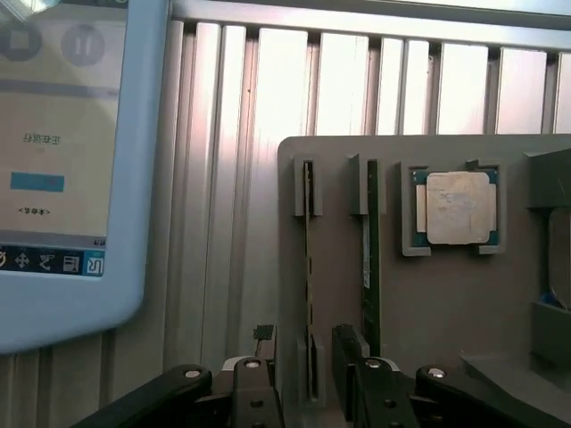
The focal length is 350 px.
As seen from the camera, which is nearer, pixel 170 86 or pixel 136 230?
pixel 136 230

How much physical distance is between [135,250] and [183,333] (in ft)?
0.231

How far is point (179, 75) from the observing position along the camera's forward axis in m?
0.226

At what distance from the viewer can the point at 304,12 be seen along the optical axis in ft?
0.744

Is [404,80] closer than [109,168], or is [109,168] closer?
[109,168]

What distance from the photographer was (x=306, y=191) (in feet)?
0.648

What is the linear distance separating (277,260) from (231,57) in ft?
0.441

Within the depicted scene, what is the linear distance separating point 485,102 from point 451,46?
4.3 cm

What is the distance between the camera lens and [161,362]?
0.735ft

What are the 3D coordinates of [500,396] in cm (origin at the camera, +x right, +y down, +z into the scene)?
(5.4, 4.4, 8.6)

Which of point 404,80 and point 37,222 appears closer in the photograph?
point 37,222

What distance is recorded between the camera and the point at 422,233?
0.693ft

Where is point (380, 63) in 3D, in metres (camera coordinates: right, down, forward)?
(0.062, -0.101, 0.227)

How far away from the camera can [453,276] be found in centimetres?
22.3

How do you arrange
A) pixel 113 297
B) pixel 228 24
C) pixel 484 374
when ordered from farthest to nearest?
pixel 228 24, pixel 484 374, pixel 113 297

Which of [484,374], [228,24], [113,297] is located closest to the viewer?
[113,297]

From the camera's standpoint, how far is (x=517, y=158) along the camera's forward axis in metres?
0.224

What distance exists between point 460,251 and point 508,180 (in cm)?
5.6

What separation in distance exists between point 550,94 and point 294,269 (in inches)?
8.20

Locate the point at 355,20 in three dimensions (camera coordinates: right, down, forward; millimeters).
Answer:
(46, -130, 227)

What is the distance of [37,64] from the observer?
19.2cm

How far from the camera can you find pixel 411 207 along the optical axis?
8.30 inches
